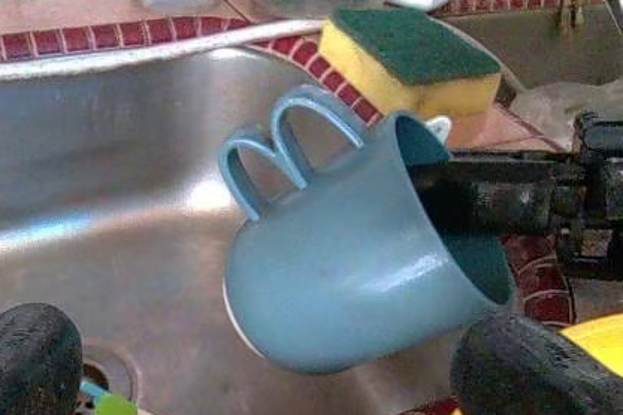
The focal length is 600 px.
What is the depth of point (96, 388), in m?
0.371
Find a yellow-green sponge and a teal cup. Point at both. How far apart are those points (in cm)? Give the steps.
Yellow-green sponge: at (405, 61), depth ≈ 33.6 cm
Teal cup: at (342, 276), depth ≈ 21.1 cm
Gap in the image plane ≈ 13.9 cm
Depth gap = 33.6 - 21.1 = 12.5 cm
Distance = √(gap in the image plane² + depth gap²) = √(13.9² + 12.5²) = 18.7 cm
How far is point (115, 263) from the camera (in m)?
0.447
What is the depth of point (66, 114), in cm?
39.5
